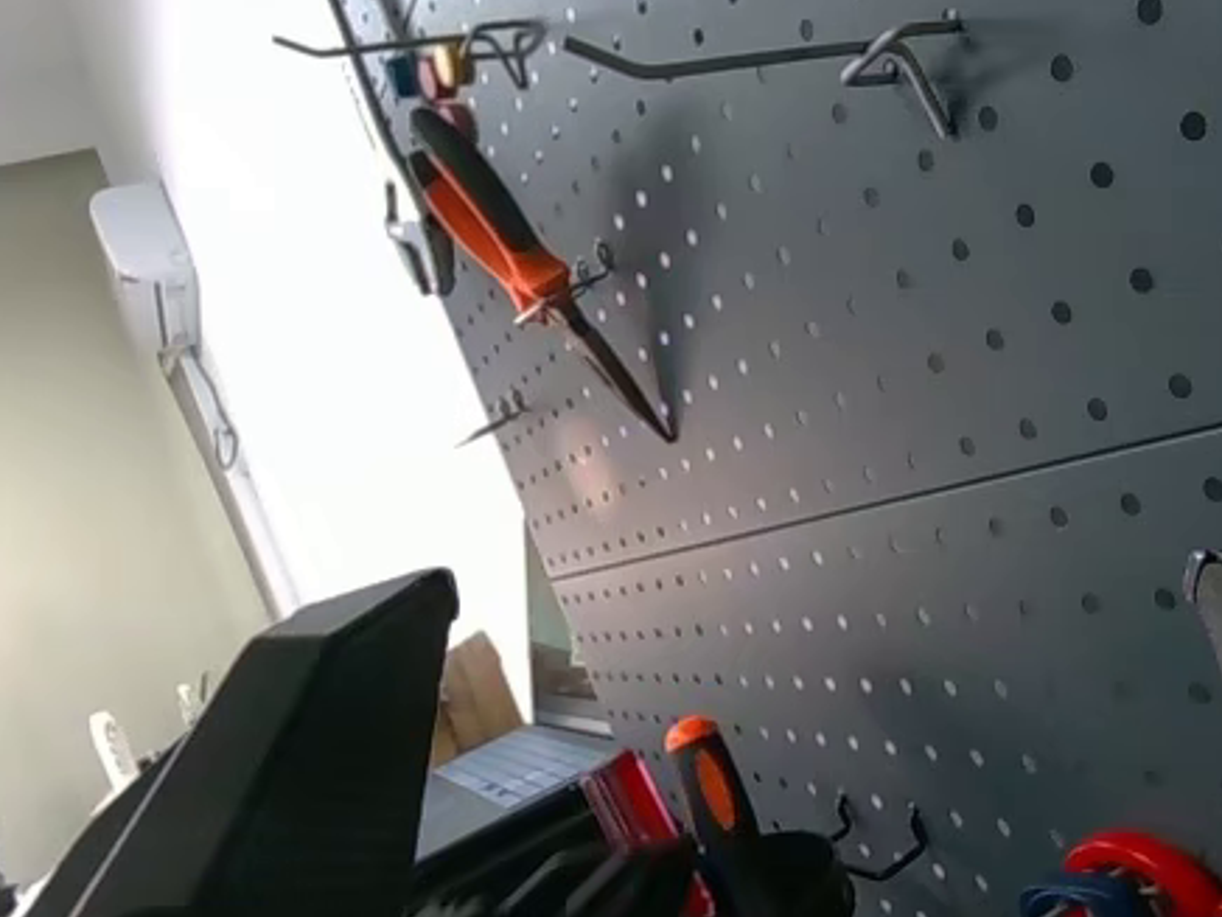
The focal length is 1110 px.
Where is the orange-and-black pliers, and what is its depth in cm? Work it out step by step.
Position in the image: (472, 200)
Edge pixels: (413, 126), (633, 413)
Size in the image = sqrt((633 - 413)**2 + (413 - 126)**2) = 362 px
True size ~ 14.0 cm
Depth = focal length * true size / size in the image = 1110 * 14.0 / 362 = 42.9 cm
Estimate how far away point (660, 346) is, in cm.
43.4
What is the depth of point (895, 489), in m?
0.335
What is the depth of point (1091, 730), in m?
0.297
